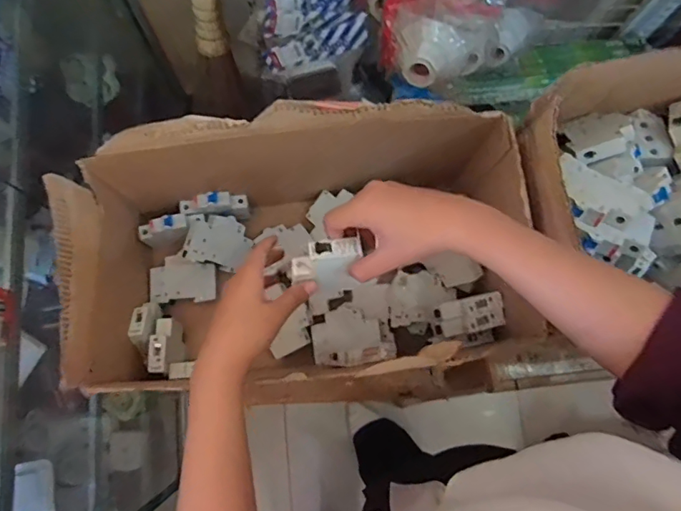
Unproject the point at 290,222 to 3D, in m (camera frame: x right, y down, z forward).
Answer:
(-0.066, -0.043, 0.668)

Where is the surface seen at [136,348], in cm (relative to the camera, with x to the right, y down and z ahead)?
(-23.8, 10.8, 58.1)

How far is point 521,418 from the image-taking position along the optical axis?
1400 mm

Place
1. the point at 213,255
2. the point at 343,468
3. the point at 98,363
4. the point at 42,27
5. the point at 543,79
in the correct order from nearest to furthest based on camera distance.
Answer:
1. the point at 98,363
2. the point at 213,255
3. the point at 42,27
4. the point at 543,79
5. the point at 343,468

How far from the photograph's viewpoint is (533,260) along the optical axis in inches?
14.70

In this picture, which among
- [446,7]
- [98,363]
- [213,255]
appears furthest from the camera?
[446,7]

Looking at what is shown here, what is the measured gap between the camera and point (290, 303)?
0.430 meters

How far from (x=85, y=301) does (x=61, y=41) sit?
2.282ft

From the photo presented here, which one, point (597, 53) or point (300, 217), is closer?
point (300, 217)

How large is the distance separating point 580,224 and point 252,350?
1.046ft

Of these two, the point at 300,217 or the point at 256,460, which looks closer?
the point at 300,217

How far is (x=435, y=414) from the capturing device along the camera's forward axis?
1.356 meters

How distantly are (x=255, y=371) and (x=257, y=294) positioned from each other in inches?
9.70

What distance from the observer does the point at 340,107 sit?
1.581ft

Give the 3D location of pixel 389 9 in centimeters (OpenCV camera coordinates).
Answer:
(6.9, -34.9, 72.7)

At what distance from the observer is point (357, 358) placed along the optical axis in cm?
54.5

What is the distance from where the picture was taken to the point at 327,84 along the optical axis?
31.98 inches

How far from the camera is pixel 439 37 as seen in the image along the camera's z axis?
72.6 cm

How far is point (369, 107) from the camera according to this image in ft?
1.596

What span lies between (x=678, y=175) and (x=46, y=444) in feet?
3.348

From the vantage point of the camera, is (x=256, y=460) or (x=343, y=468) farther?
(x=343, y=468)

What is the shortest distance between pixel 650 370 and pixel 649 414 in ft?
0.114

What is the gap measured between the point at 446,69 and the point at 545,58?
0.619 meters
